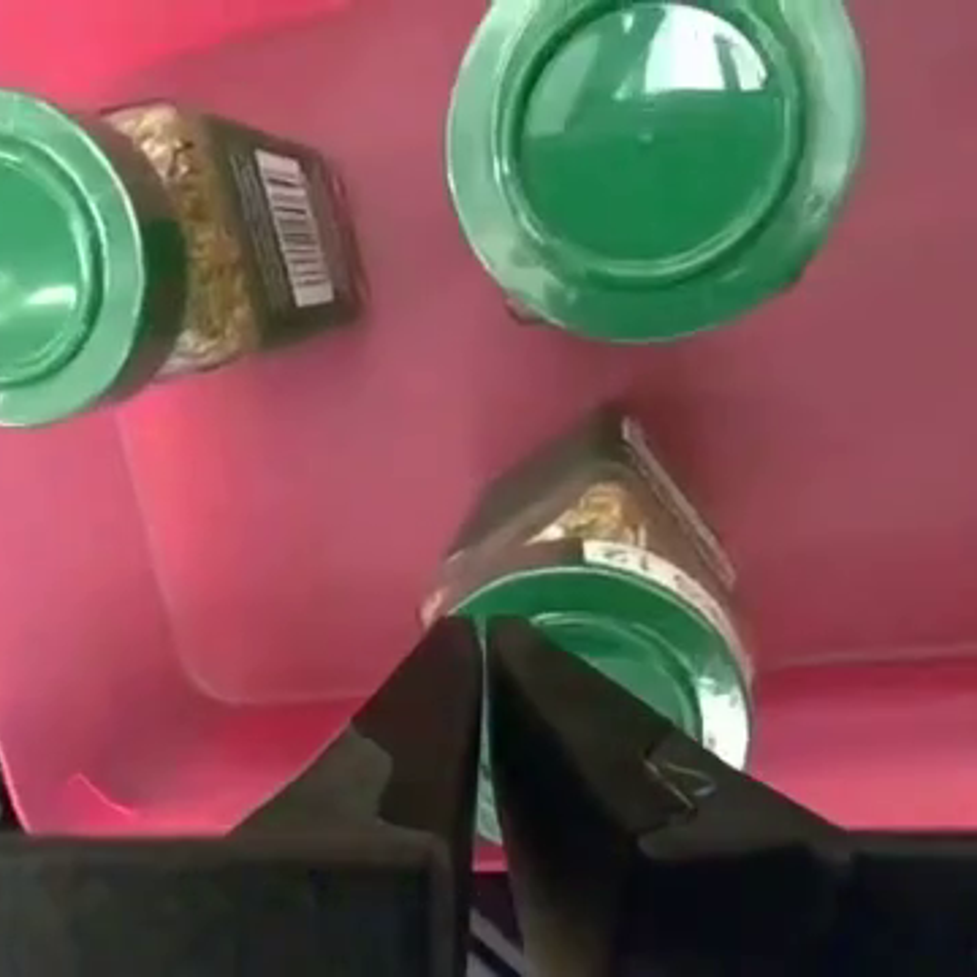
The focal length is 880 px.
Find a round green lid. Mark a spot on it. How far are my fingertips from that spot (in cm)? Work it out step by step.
Where the fingertips would meet: at (482, 651), depth ≈ 11.0 cm
Round green lid: at (614, 620), depth ≈ 11.3 cm
Ahead = object depth − fingertip depth = 11.3 − 11.0 = 0.3 cm
Right of the fingertips ≈ 1.7 cm
Down from the fingertips ≈ -0.3 cm
Straight-line distance = √(ahead² + right² + down²) = √(0.3² + 1.7² + (-0.3)²) = 1.8 cm
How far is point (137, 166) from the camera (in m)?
0.120
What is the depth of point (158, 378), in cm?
14.4
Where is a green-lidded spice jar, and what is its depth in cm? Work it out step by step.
Position in the image: (107, 248)
Edge pixels: (56, 106), (146, 382)
Size in pixels = √((146 − 56)² + (382 − 106)²) = 290 px
Actual size ≈ 3.7 cm
Depth = focal length × actual size / size in pixels = 880 × 3.7 / 290 = 11.2 cm
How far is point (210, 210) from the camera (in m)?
0.141
